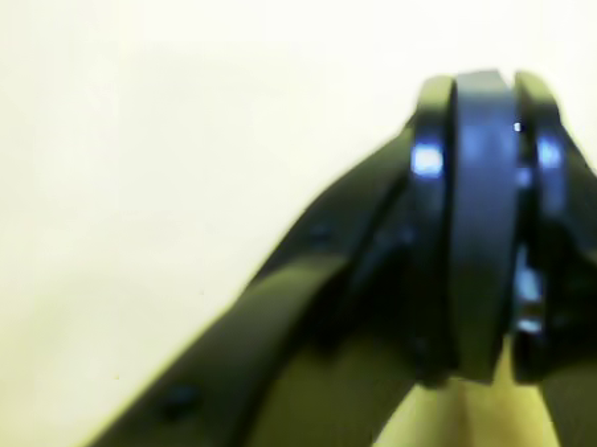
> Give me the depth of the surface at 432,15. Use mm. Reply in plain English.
Around 173 mm.
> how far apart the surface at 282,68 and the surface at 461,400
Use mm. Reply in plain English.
86 mm
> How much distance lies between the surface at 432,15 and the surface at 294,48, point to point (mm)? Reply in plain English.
Straight line: 34 mm.
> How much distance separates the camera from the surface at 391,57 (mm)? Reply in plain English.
About 171 mm from the camera.
